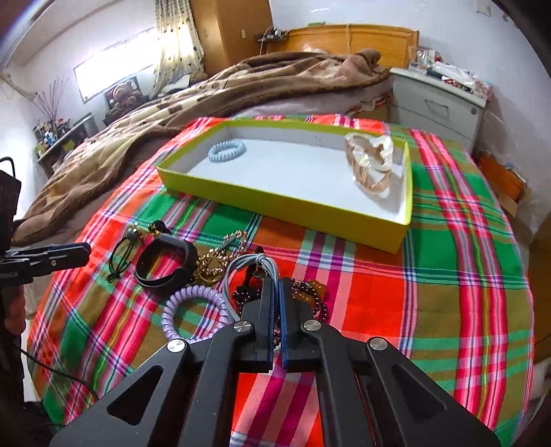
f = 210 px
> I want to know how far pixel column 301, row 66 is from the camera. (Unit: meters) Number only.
0.855
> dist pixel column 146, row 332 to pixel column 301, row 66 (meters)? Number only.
1.213
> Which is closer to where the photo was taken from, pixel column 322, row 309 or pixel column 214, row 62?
pixel column 322, row 309
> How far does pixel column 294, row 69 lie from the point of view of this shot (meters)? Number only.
0.855
